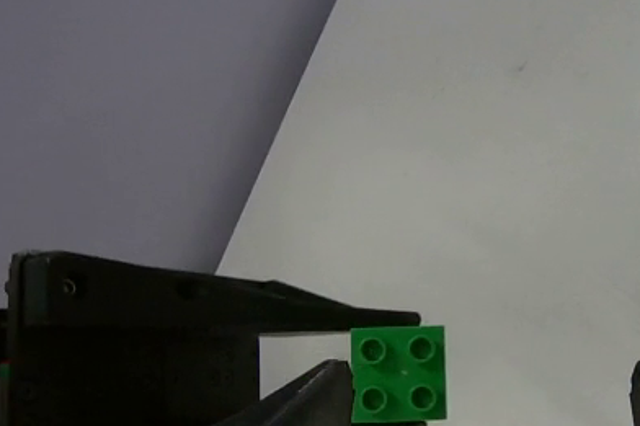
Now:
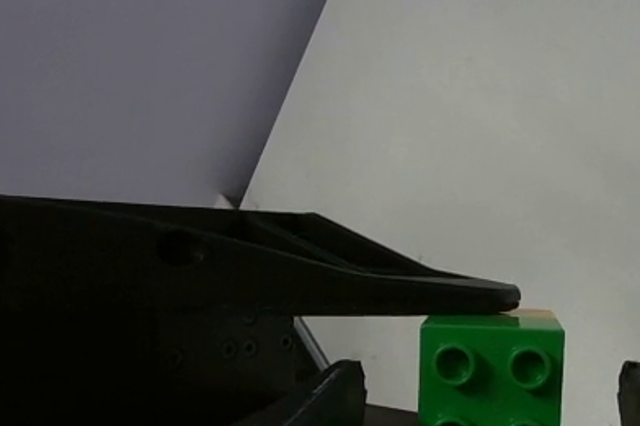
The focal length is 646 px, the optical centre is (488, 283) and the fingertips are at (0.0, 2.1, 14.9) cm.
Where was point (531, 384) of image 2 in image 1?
[423, 359]
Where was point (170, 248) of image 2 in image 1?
[184, 289]
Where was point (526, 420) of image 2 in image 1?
[422, 383]
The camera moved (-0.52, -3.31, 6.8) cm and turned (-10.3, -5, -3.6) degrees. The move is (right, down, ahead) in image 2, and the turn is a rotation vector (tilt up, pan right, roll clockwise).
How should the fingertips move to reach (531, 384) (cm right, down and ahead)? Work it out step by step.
Match in image 1: (423, 359)
Lens distortion: small
Corrected for the turn = (423, 359) rotated by (10.3, 5, 3.6) degrees = (479, 240)
Disparity in y = 240 − 384 = -144 px
Pixels from centre = 240 − 283 = -43 px
Depth = (focal length × move down − pixels from centre × move ahead) ÷ disparity = (646 × (-3.31) − (-43) × 6.8) ÷ (-144) = (-2138.26 − (-292.4)) ÷ (-144) = -1845.86 ÷ (-144) = 12.8 cm
Right of the camera = (x − centre x) × depth ÷ focal length = (531 − 488) × 12.8 ÷ 646 = 0.9 cm
Down from the camera = (y − centre y) × depth ÷ focal length = (384 − 283) × 12.8 ÷ 646 = 2.0 cm
From the fingertips = (right, down, depth) − fingertips = (0.9, 2.0, 12.8) − (0.0, 2.1, 14.9) = (0.9, -0.1, -2.1) cm
If I closed now, would that point be between the fingertips? maybe
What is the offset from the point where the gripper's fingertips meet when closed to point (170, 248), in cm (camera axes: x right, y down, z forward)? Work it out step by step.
Match in image 1: (184, 289)
Lens distortion: small
Corrected for the turn = (184, 289) rotated by (10.3, 5, 3.6) degrees = (250, 157)
Disparity in y = 157 − 248 = -91 px
Pixels from centre = 157 − 283 = -126 px
Depth = (focal length × move down − pixels from centre × move ahead) ÷ disparity = (646 × (-3.31) − (-126) × 6.8) ÷ (-91) = (-2138.26 − (-856.8)) ÷ (-91) = -1281.46 ÷ (-91) = 14.1 cm
Right of the camera = (x − centre x) × depth ÷ focal length = (170 − 488) × 14.1 ÷ 646 = -6.9 cm
Down from the camera = (y − centre y) × depth ÷ focal length = (248 − 283) × 14.1 ÷ 646 = -0.8 cm
From the fingertips = (right, down, depth) − fingertips = (-6.9, -0.8, 14.1) − (0.0, 2.1, 14.9) = (-6.9, -2.9, -0.8) cm
If I closed now, would that point be between the fingertips? no
